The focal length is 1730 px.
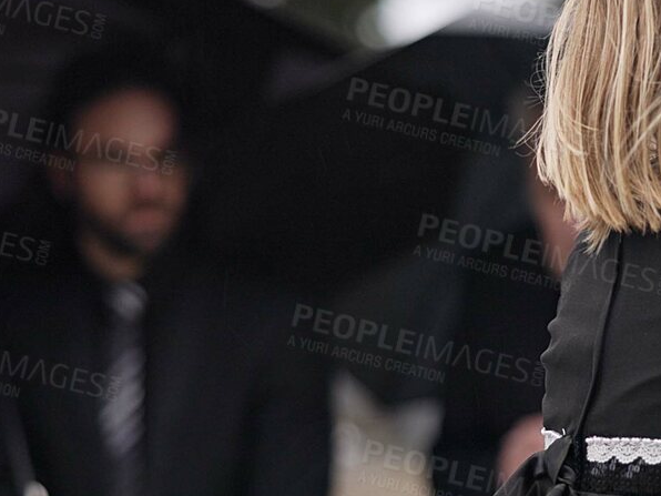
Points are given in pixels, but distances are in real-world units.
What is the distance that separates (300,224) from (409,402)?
0.69 meters

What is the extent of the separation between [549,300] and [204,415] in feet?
3.67

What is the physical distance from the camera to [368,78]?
18.0 feet

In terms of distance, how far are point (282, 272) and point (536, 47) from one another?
1.09m

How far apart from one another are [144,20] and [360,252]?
1018 mm

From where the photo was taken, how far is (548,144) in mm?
2388

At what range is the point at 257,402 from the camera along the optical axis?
5.45 m

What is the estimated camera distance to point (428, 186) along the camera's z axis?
5776 millimetres

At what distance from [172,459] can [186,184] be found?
90cm

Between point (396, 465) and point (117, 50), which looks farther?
point (396, 465)

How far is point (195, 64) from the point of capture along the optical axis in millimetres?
5697

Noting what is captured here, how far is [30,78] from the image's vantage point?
5.75 m

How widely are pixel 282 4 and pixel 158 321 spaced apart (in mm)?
12184

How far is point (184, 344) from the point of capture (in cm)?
544

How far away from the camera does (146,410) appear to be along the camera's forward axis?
5.41m

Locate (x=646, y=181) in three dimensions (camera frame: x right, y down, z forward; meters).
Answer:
(0.41, -0.09, 2.21)

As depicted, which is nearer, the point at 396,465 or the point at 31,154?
the point at 31,154

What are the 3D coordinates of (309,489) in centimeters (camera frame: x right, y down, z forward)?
(-6, 75, 544)

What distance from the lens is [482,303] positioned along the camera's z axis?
5.31 m

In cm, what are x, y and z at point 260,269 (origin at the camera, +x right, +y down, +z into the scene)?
(-22, 7, 561)
